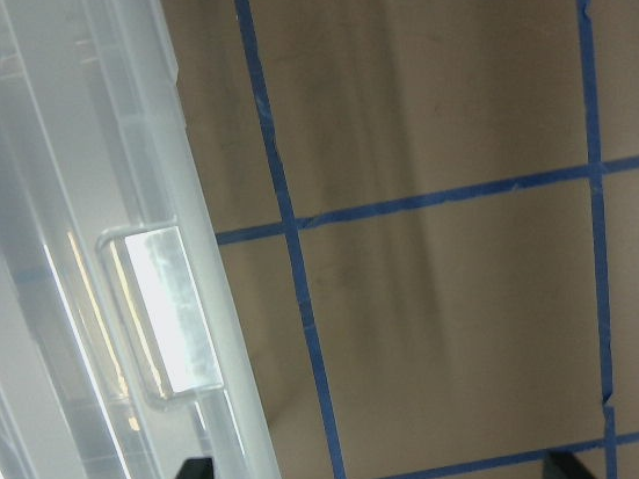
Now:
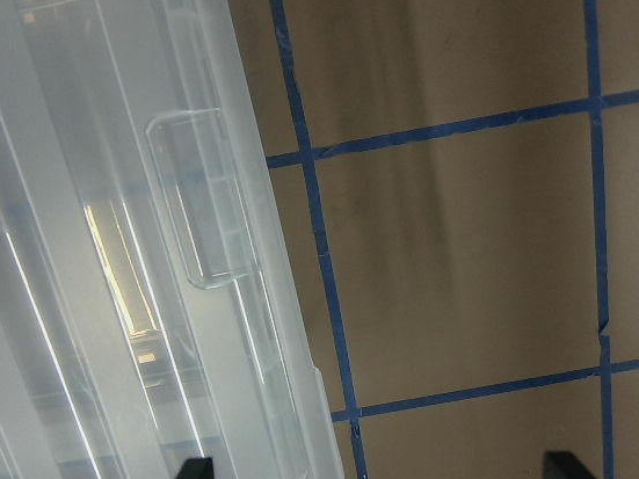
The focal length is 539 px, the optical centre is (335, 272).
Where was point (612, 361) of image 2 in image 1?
[618, 432]
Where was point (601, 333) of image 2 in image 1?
[605, 404]
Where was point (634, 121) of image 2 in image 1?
[638, 186]
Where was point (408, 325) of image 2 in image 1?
[401, 398]
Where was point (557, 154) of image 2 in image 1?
[555, 222]
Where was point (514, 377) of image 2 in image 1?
[513, 451]
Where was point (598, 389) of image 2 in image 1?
[603, 461]
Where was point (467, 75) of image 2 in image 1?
[459, 142]
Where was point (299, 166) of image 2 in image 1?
[282, 236]
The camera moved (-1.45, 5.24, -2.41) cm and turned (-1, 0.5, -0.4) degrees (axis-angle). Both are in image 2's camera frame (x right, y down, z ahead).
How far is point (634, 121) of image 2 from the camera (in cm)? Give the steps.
In image 1: (638, 186)
Lens distortion: small
Without the rotation = (638, 186) rotated by (1, -0.5, 0.4) degrees = (633, 179)
Disparity in y = 179 - 121 = 58 px
Pixels from centre = 179 - 272 = -93 px
Depth = (focal length · move down - pixels from centre · move ahead) / disparity = (539 · 5.24 - (-93) · (-2.41)) / 58 = (2824.36 - 224.13) / 58 = 2600.23 / 58 = 44.8 cm
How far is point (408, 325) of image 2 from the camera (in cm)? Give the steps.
In image 1: (401, 398)
Lens distortion: small
Without the rotation = (401, 398) rotated by (1, -0.5, 0.4) degrees = (395, 388)
Disparity in y = 388 - 325 = 63 px
Pixels from centre = 388 - 272 = 116 px
Depth = (focal length · move down - pixels from centre · move ahead) / disparity = (539 · 5.24 - 116 · (-2.41)) / 63 = (2824.36 - (-279.56)) / 63 = 3103.92 / 63 = 49.3 cm
